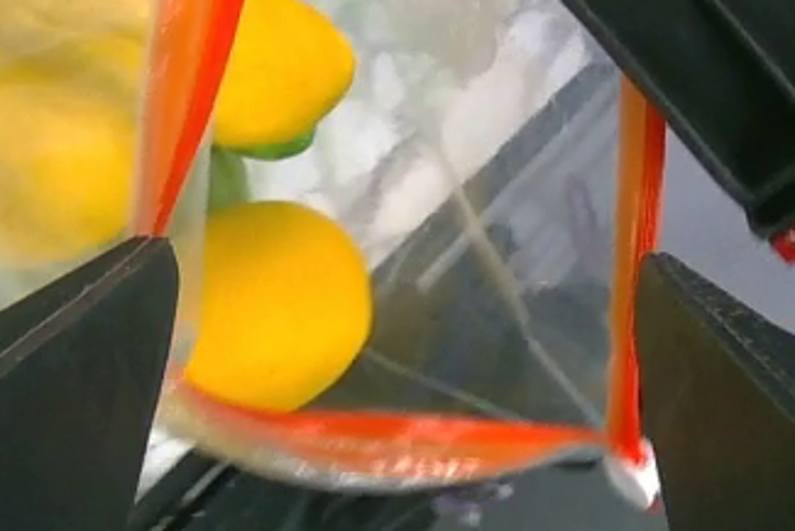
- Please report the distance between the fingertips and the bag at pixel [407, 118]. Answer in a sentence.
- The gap from the gripper tips to the bag at pixel [407, 118] is around 40.6 cm.
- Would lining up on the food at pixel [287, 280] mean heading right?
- Nope
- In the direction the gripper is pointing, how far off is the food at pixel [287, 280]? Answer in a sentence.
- Projected onto the approach axis, the distance from the fingertips to the food at pixel [287, 280] comes to 7.5 cm.
